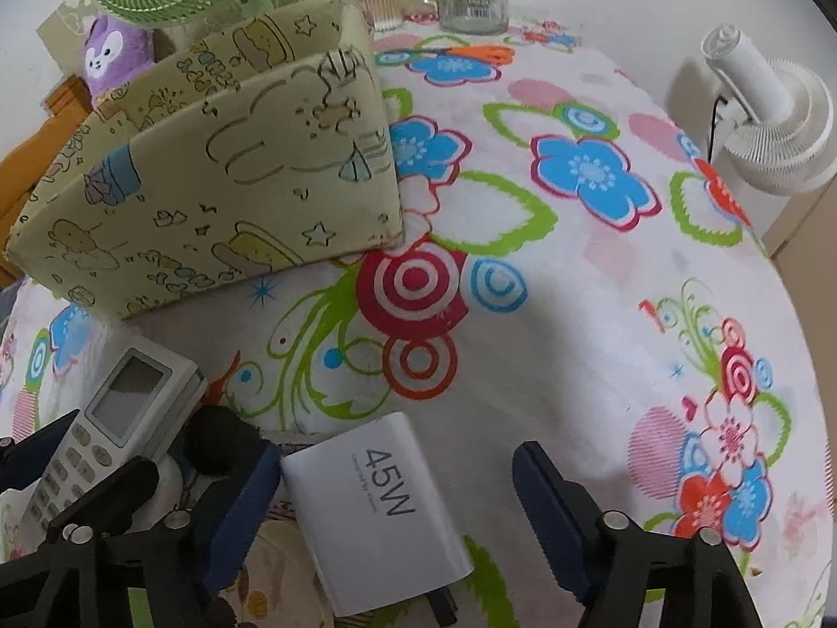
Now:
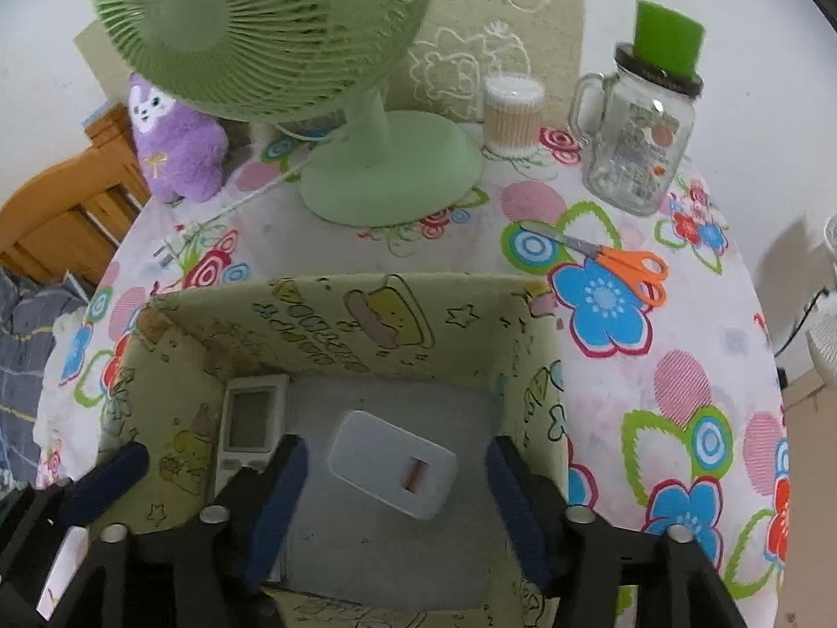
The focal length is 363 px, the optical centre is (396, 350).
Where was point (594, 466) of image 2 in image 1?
[462, 130]
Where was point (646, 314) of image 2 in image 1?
[495, 67]
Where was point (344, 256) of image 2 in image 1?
hidden
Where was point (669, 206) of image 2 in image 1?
[519, 30]
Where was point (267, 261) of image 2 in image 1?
hidden
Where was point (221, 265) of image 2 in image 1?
hidden
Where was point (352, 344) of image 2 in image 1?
[241, 78]
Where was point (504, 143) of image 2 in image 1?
[373, 21]
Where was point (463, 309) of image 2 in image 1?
[304, 20]
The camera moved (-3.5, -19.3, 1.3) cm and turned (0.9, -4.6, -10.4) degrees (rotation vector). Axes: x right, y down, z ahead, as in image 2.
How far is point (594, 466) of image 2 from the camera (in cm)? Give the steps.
Same point in image 1: (462, 130)
Lens distortion: too large to triangulate
Depth by eye ≈ 18.2 cm
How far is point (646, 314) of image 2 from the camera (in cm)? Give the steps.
Same point in image 1: (495, 67)
Lens distortion: too large to triangulate
Depth by eye ≈ 21.5 cm
